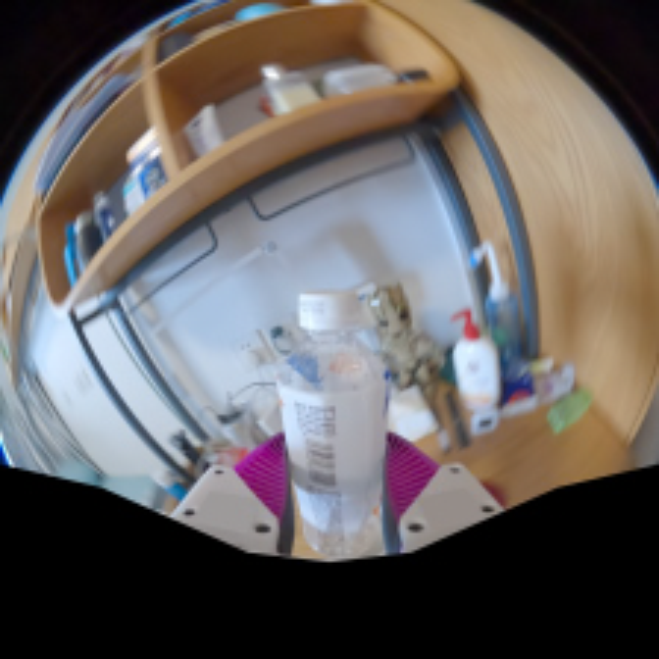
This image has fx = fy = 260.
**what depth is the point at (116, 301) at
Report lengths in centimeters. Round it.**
42

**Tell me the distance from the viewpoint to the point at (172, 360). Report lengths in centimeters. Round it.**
51

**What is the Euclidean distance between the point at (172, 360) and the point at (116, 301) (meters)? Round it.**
0.20

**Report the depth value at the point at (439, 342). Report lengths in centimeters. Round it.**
50

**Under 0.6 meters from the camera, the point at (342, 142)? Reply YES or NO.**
YES

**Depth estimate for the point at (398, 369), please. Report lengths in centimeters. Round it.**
39

